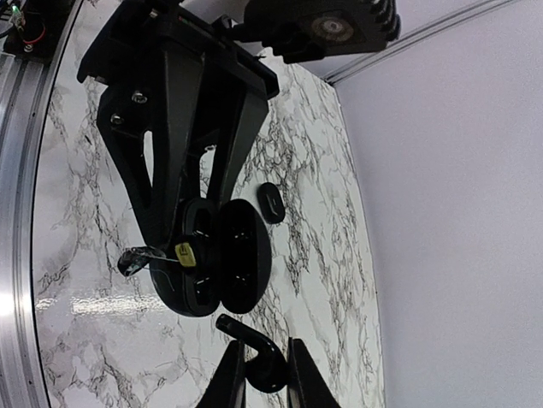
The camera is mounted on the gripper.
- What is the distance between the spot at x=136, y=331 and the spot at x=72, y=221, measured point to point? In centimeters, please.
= 13.4
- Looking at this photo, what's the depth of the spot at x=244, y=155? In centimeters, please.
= 13.7
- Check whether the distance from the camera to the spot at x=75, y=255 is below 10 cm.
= no
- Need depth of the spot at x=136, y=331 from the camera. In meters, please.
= 0.273
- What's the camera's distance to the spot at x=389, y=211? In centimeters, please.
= 72.6
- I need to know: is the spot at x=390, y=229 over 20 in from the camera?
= yes
